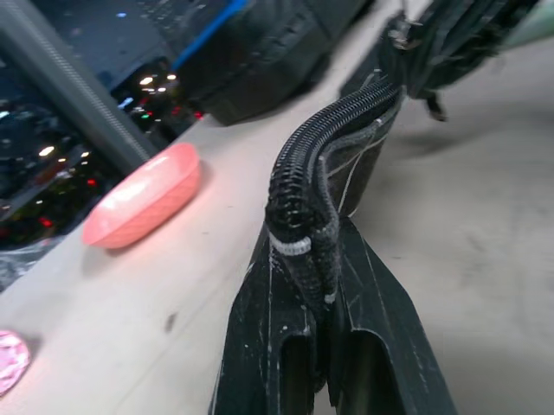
(1) From this vantage point, how far off is the point at [444, 302] in m?
Solution: The distance between the lens and the point at [444, 302] is 0.132 metres.
(2) How far from the camera would you say the point at [318, 134] is in m?
Solution: The camera is separated from the point at [318, 134] by 0.072 metres.
(3) Which one's nearer, the point at [241, 292] or the point at [90, 226]?
Solution: From the camera's viewpoint, the closer of the point at [241, 292] and the point at [90, 226] is the point at [241, 292].
(4) What is the depth value of the point at [185, 62] in m?
Solution: The camera depth at the point at [185, 62] is 0.424 metres.
(5) camera to the point at [131, 164] distance pls
Report lengths in m.
Solution: The point at [131, 164] has a depth from the camera of 0.811 metres.
(6) How far into the scene is the point at [431, 277], counting from the camera in m?
Solution: Along the camera's viewing axis, the point at [431, 277] is 0.143 metres out.
